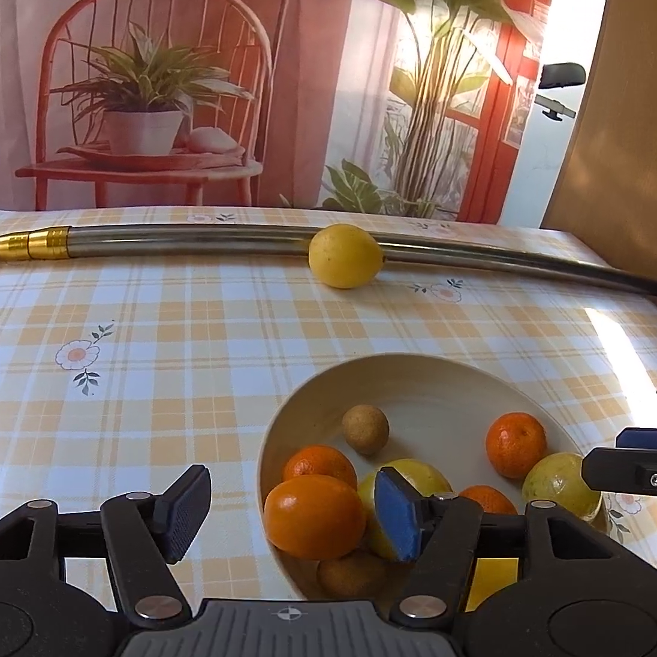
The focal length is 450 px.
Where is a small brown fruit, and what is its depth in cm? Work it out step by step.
Location: (365, 428)
Edge pixels: (348, 410), (384, 447)
Size in the image = √((384 − 348)² + (447 − 410)²) = 52 px
True size ≈ 2.8 cm
Depth = focal length × true size ÷ size in the image = 450 × 2.8 ÷ 52 = 24.2 cm
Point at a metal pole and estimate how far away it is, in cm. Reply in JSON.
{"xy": [190, 247], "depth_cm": 38.3}
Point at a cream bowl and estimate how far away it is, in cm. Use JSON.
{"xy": [424, 377], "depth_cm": 27.5}
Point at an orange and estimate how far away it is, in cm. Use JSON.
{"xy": [315, 515], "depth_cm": 15.7}
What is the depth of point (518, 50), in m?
0.592
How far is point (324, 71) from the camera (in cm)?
63.7
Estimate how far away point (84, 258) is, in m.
0.370
